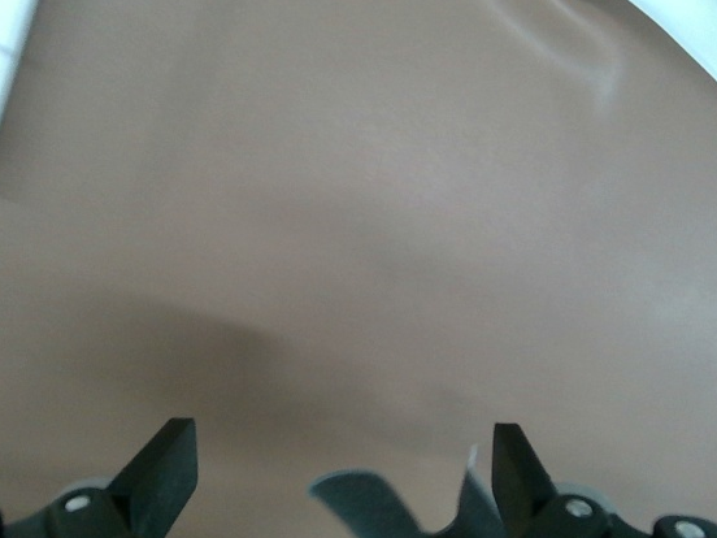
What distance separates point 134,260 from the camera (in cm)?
51.8

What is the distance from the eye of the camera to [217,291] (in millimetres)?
555

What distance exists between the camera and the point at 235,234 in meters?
0.541

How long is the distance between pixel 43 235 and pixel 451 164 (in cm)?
43.4

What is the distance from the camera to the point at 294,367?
615 millimetres

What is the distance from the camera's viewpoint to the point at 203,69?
1.575 ft

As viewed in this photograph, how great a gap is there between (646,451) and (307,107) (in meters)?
0.857

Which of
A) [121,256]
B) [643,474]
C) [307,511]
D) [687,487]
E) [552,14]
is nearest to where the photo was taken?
[121,256]

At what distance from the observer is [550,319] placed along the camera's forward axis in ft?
2.373

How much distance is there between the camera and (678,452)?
93.8 centimetres

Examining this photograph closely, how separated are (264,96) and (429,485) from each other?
1.929 feet

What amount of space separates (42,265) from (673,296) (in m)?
0.873

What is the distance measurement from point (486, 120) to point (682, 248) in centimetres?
42.5

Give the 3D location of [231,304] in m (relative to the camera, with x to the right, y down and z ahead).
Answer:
(-0.140, 0.039, 0.565)

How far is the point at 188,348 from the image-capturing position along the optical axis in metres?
0.566

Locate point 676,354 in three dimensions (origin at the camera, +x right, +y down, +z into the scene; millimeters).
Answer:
(547, 147, 844)

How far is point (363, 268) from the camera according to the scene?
60.1cm

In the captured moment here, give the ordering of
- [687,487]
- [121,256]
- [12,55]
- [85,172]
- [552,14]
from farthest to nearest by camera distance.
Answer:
[687,487]
[552,14]
[121,256]
[85,172]
[12,55]

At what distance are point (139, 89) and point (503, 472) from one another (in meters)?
0.468

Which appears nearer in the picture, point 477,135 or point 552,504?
point 552,504

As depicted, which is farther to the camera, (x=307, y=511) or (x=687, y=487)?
(x=687, y=487)

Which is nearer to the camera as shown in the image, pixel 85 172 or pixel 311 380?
pixel 85 172

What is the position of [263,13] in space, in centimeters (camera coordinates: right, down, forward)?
(-9.1, -24.5, 48.0)
